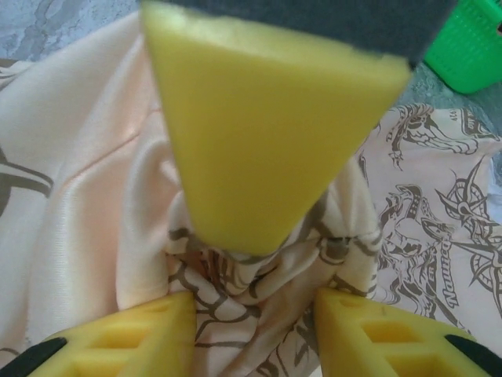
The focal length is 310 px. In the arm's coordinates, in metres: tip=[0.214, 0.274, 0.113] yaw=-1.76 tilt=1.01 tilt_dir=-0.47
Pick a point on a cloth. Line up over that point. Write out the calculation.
Cloth: pixel (100, 241)
Where the gripper would land: (255, 304)
Offset right in the image ≈ -0.047 m
Offset up in the image ≈ 0.015 m
Image right, in the arm's axes = (cos(yaw), sin(yaw)) = (cos(-1.76), sin(-1.76)) = (-0.188, -0.982)
Image up, in the arm's axes = (-sin(yaw), cos(yaw)) = (0.982, -0.188)
Move = offset right × image right + offset up × image up = -0.047 × (-0.188, -0.982) + 0.015 × (0.982, -0.188) = (0.024, 0.043) m
Goal = tip + move = (0.214, 0.274) + (0.024, 0.043) = (0.238, 0.317) m
Distance to move = √(0.024² + 0.043²) = 0.049 m
Lined up to begin with (within 0.02 m)? 0.049 ≥ 0.02, so no
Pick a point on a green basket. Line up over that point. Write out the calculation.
Green basket: pixel (464, 55)
Where the gripper would land: (255, 304)
Offset right in the image ≈ 0.301 m
Offset up in the image ≈ 0.306 m
Image right, in the arm's axes = (cos(yaw), sin(yaw)) = (cos(-1.76), sin(-1.76)) = (-0.188, -0.982)
Image up, in the arm's axes = (-sin(yaw), cos(yaw)) = (0.982, -0.188)
Move = offset right × image right + offset up × image up = 0.301 × (-0.188, -0.982) + 0.306 × (0.982, -0.188) = (0.244, -0.353) m
Goal = tip + move = (0.214, 0.274) + (0.244, -0.353) = (0.458, -0.079) m
Distance to move = √(0.244² + (-0.353)²) = 0.429 m
Lined up to begin with (within 0.02 m)? 0.429 ≥ 0.02, so no
